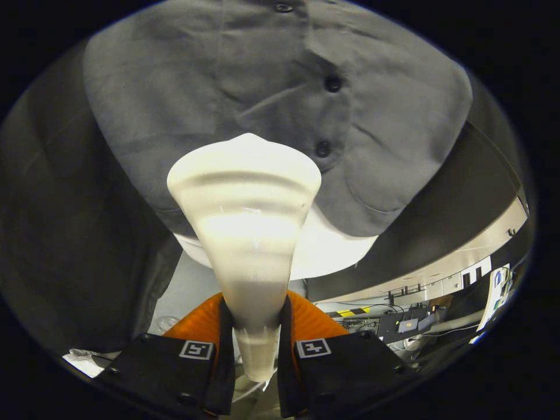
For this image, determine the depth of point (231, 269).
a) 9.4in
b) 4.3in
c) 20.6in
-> b
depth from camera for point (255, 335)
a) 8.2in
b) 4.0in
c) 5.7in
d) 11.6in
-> b
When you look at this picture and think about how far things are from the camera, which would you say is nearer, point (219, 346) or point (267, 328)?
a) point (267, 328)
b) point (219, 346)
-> b
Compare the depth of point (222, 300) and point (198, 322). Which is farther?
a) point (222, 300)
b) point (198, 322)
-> a
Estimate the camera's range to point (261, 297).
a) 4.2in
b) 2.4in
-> a
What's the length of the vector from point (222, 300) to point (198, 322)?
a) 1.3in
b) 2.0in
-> a
